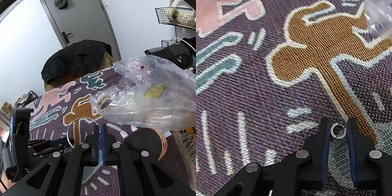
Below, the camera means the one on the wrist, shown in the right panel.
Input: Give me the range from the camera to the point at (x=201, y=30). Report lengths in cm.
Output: 20.9
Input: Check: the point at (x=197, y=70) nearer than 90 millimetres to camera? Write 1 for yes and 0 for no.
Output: 0
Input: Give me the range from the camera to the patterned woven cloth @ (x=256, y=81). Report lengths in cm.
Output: 15.8
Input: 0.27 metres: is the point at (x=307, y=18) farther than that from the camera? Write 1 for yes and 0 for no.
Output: 0
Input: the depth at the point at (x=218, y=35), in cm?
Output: 19.7
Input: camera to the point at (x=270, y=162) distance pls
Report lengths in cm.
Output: 12.6
